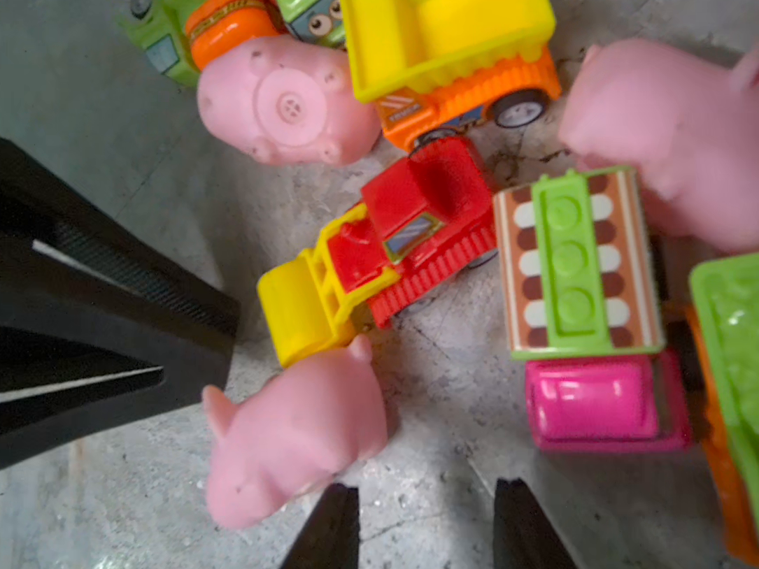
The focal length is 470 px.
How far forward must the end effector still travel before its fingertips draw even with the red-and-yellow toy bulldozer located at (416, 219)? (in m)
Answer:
around 0.024m
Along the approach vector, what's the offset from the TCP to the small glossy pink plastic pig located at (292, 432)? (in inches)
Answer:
around 0.5in
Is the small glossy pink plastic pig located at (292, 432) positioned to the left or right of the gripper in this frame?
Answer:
left
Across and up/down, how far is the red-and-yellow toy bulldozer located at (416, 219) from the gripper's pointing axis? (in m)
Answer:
left: 0.001m, up: 0.048m
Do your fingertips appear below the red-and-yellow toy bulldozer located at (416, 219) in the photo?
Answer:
yes
